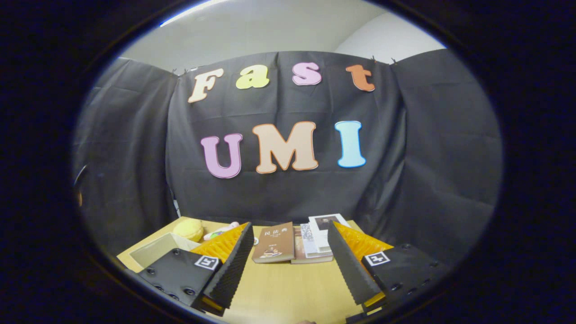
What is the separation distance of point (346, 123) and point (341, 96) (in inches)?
8.14

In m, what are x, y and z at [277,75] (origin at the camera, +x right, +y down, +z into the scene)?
(-0.091, -0.696, 0.792)

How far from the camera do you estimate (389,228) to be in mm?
793

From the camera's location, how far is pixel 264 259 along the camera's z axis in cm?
45.1

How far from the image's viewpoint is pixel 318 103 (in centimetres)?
81.1

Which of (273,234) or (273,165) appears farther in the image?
(273,165)

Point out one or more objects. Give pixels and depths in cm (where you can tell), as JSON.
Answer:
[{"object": "yellow round toy", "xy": [189, 229], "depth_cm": 53.6}, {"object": "table", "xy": [279, 288]}, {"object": "brown book", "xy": [274, 243], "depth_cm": 54.7}, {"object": "cream-coloured tray", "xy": [157, 252]}]

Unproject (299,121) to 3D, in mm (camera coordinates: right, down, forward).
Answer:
(46, -315, 832)

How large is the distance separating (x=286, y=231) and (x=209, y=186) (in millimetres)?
626

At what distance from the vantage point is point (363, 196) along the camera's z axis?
33.08 inches

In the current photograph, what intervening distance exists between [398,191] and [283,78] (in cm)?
114.6

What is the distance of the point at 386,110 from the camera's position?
0.77 m

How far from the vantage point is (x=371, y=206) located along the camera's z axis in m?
0.83

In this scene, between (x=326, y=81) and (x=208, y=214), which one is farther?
(x=208, y=214)

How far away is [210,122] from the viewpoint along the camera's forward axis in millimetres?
848

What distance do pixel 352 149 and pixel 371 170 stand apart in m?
0.19

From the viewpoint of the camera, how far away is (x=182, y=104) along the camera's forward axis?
0.82 m
